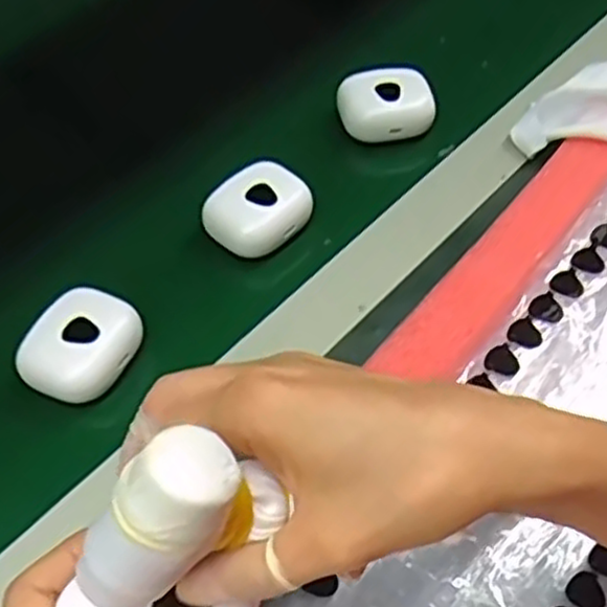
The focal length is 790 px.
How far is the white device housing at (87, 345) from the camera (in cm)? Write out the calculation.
Opposite edges: (116, 296), (46, 396)
Real size ≈ 6.1 cm
Size in the image = √((116 − 46)² + (396 − 296)²) = 122 px
Depth = focal length × real size ÷ size in the image = 790 × 6.1 ÷ 122 = 39.5 cm
